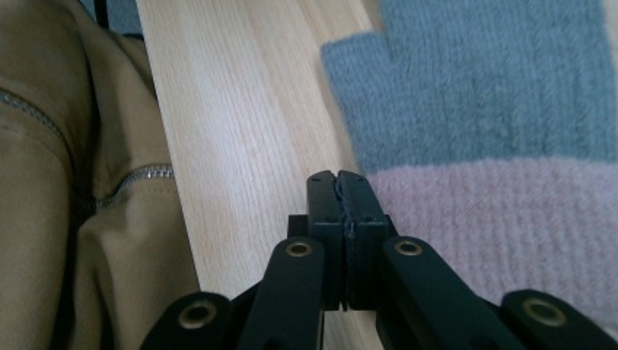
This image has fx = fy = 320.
The tan sleeve seen at <57, 219>: how much farther than point <449, 248>?
A. 20.8 centimeters
B. 6.1 centimeters
C. 3.3 centimeters
D. 11.2 centimeters
Answer: C
What's the depth of point <538, 85> in this frame?
A. 41.6 centimeters
B. 12.1 centimeters
C. 22.5 centimeters
D. 6.5 centimeters
Answer: B
How far would I have to move to get from the tan sleeve seen at <57, 219> to point <496, 146> in a straight line?
A. 12.2 centimeters
B. 17.9 centimeters
Answer: B
Quick check: how far is point <538, 85> from point <111, 254>?
A. 19.0 centimeters
B. 7.0 centimeters
C. 11.6 centimeters
D. 4.3 centimeters
Answer: A
Does point <496, 146> or point <126, 231> sit farther from the camera?
A. point <126, 231>
B. point <496, 146>
Answer: A
